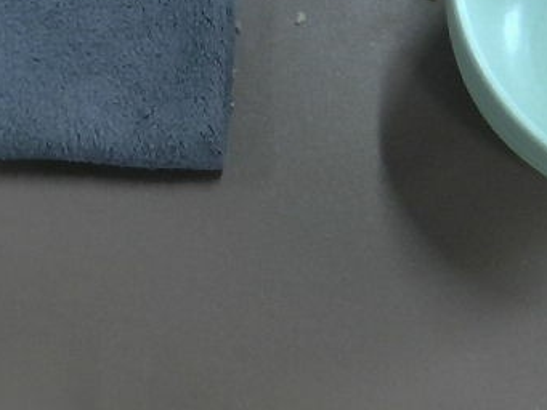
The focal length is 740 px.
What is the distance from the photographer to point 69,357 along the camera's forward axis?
24.0 cm

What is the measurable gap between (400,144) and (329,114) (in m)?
0.026

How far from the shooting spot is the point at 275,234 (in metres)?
0.249

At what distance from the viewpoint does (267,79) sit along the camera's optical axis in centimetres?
26.1

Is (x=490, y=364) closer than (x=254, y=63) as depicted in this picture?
Yes

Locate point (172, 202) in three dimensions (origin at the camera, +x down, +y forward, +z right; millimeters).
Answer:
(-1, 251, -34)

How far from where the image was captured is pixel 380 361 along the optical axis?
0.241 metres

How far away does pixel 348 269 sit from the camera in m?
0.247

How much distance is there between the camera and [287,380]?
0.239 m

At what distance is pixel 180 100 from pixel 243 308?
0.072m

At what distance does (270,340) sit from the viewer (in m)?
0.242

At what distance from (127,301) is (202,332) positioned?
27mm

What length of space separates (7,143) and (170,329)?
0.269 feet

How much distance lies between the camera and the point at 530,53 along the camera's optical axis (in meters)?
0.256

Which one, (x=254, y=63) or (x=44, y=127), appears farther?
(x=254, y=63)

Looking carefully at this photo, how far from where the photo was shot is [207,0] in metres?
0.251

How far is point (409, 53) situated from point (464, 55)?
0.055 m

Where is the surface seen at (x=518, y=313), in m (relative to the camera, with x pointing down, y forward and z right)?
(0.035, 0.245, 0.079)

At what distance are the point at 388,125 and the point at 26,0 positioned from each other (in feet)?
0.432

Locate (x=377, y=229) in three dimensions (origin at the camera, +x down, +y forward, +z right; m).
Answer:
(0.008, 0.250, 0.035)
